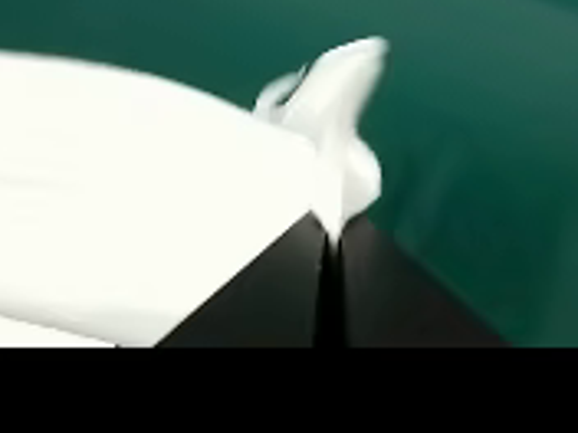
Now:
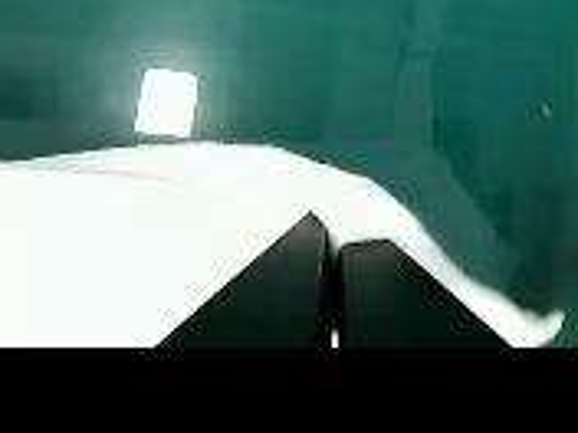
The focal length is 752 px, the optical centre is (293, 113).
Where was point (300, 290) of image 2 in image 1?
on the gripper
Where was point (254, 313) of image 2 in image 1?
on the gripper
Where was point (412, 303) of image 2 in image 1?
on the gripper
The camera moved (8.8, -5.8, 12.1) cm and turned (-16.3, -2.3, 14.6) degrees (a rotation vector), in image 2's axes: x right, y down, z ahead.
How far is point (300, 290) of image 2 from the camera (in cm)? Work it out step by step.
In image 1: it moves with the camera, so can't triangulate
Depth by eye: about 12.1 cm
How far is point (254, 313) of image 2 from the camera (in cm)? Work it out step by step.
In image 1: it moves with the camera, so can't triangulate
Depth by eye: about 11.2 cm
